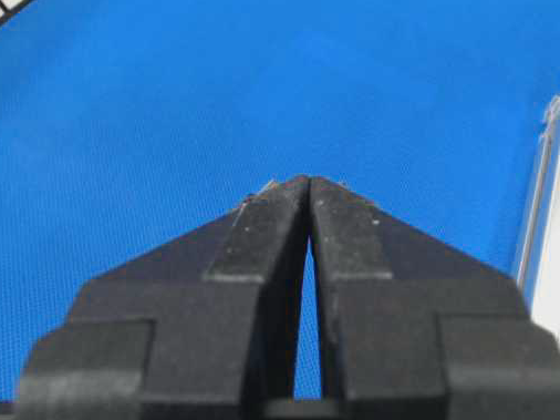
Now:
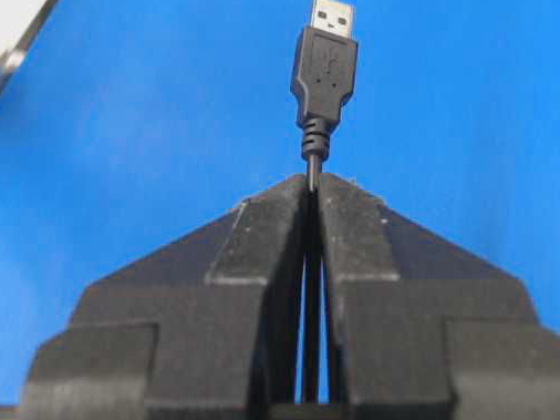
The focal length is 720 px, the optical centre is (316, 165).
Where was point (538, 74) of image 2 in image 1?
[447, 198]
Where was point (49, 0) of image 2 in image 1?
[1, 16]
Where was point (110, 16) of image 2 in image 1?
[56, 44]
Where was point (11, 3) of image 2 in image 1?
out of view
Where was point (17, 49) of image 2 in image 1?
out of view
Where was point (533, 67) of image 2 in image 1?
[444, 190]
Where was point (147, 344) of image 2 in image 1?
on the gripper
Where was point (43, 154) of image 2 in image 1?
out of view
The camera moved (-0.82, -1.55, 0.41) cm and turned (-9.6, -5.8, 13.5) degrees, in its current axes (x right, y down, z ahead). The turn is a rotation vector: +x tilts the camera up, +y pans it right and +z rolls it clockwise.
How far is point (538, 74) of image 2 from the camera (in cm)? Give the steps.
In image 1: (447, 198)
Lens distortion: small
Corrected for the turn = (447, 198) rotated by (9.6, 5.8, -13.5) degrees = (515, 36)
Parallax in y = 36 − 74 = -38 px
Pixels from centre = 36 − 165 = -129 px
Depth = (focal length × move down − pixels from centre × move ahead) / parallax = (720 × (-1.55) − (-129) × 0.41) / (-38) = (-1116 − (-52.89)) / (-38) = -1063.11 / (-38) = 28.0 cm
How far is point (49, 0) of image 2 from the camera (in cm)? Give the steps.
In image 1: (1, 16)
Lens distortion: small
Corrected for the turn = (1, 16) rotated by (9.6, 5.8, -13.5) degrees = (34, -34)
Parallax in y = -34 − 0 = -34 px
Pixels from centre = -34 − 165 = -199 px
Depth = (focal length × move down − pixels from centre × move ahead) / parallax = (720 × (-1.55) − (-199) × 0.41) / (-34) = (-1116 − (-81.59)) / (-34) = -1034.41 / (-34) = 30.4 cm
